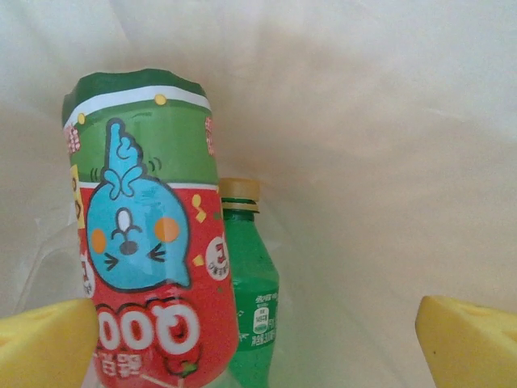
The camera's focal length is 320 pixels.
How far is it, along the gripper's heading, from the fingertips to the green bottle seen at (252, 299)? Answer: 0.063 metres more.
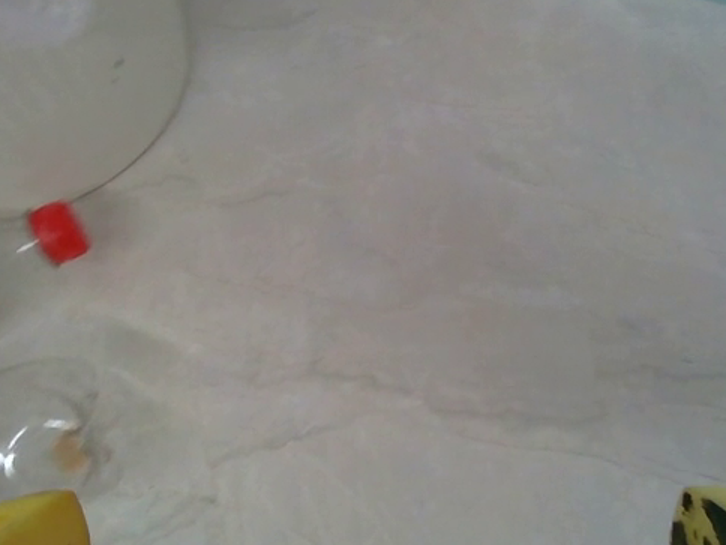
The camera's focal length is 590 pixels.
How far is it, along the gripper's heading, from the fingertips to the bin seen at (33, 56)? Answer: 0.202 metres more.
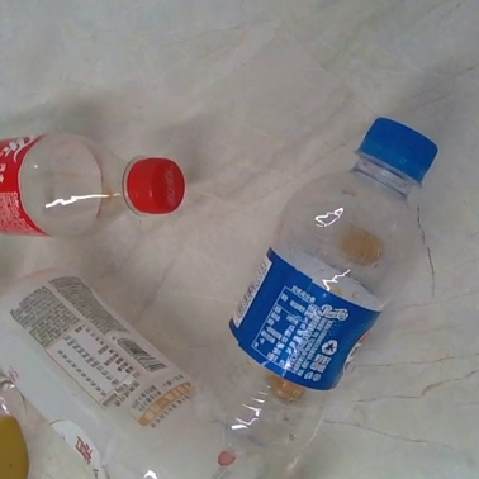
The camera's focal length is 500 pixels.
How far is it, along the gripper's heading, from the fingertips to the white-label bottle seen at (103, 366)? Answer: 0.133 metres more.
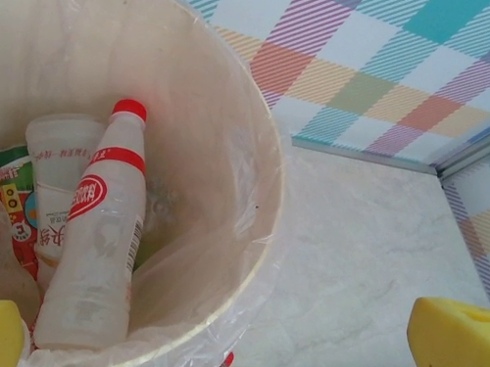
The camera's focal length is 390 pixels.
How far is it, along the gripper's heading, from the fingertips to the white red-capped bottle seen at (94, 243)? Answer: 0.142 metres more.
